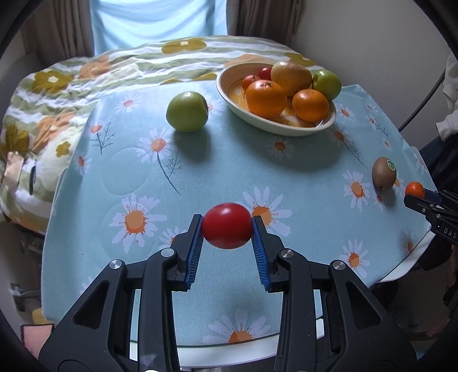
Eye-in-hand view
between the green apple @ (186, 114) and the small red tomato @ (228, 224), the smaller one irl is the small red tomato.
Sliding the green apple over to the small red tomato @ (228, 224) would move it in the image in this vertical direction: down.
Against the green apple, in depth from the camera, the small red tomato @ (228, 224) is closer.
